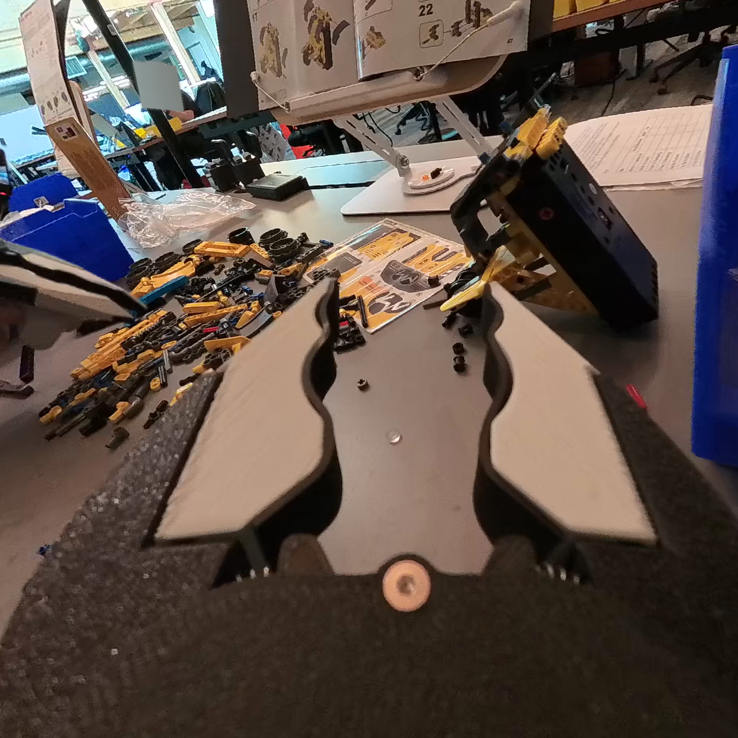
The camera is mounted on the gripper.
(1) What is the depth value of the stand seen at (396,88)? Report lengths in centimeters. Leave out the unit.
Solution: 34.7
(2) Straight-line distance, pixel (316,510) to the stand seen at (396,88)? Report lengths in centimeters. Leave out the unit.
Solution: 39.2
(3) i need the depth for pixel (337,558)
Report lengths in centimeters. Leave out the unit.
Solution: 20.0
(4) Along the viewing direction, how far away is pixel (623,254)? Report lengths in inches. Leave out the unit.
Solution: 8.0
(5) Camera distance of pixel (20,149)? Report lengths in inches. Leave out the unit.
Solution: 192.8
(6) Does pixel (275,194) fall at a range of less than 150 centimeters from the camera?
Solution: Yes.
